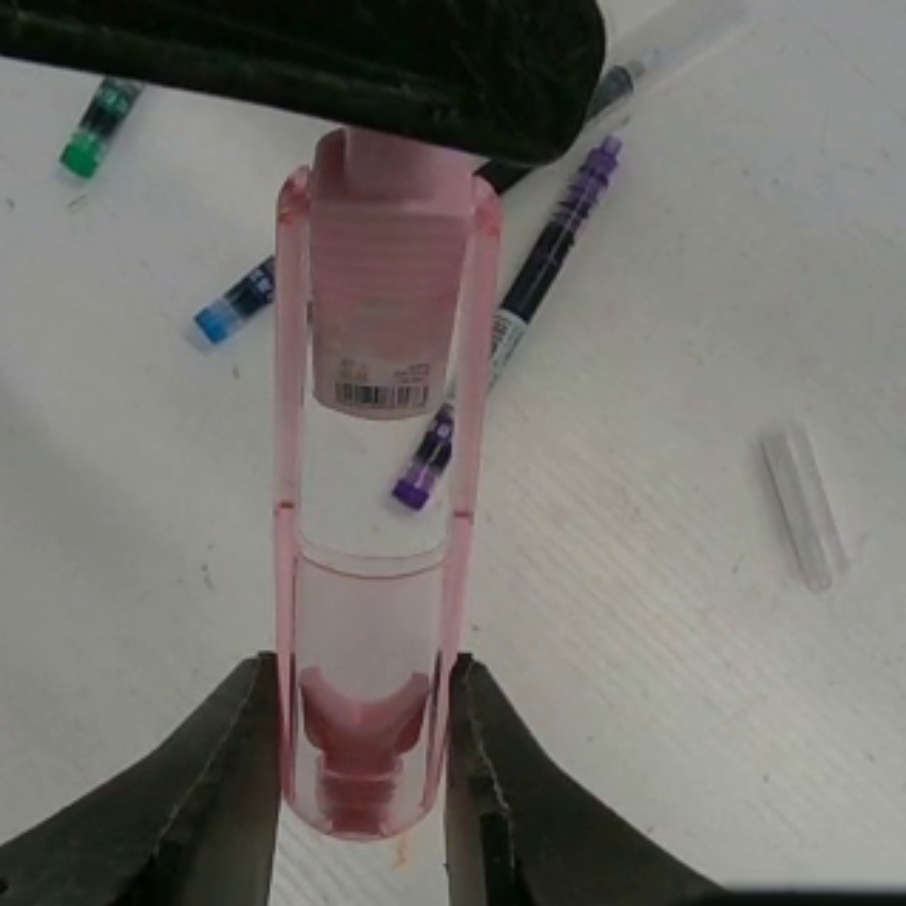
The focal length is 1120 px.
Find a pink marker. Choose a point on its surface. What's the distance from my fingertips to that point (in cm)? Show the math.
Where the fingertips would meet: pixel (365, 686), depth: about 14.9 cm
Pink marker: pixel (390, 225), depth: about 12.7 cm
Ahead = object depth - fingertip depth = 12.7 - 14.9 = -2.2 cm
Right of the fingertips: about 0.4 cm
Down from the fingertips: about -5.5 cm
Straight-line distance = sqrt(ahead^2 + right^2 + down^2) = sqrt((-2.2)^2 + 0.4^2 + (-5.5)^2) = 5.9 cm
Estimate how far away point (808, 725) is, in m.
0.298
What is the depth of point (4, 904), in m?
0.069
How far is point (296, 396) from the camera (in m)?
0.135
